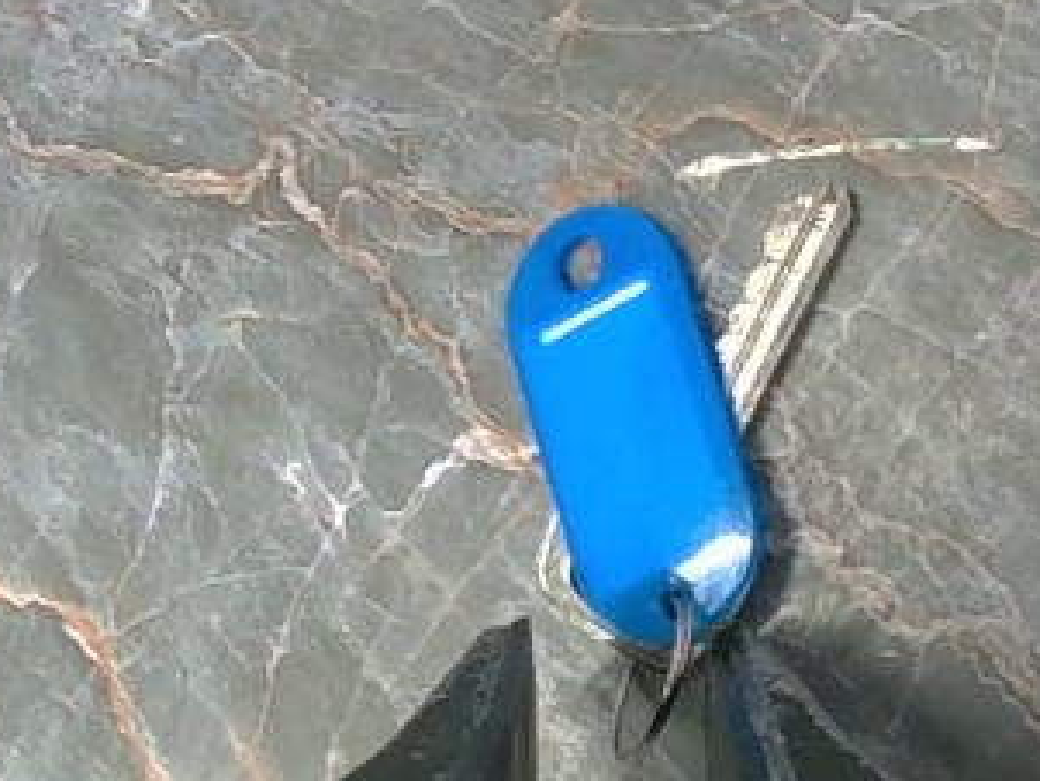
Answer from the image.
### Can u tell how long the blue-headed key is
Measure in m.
Approximately 0.049 meters.

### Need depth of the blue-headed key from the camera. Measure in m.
Somewhere near 0.152 meters.

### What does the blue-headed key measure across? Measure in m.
About 0.021 meters across.

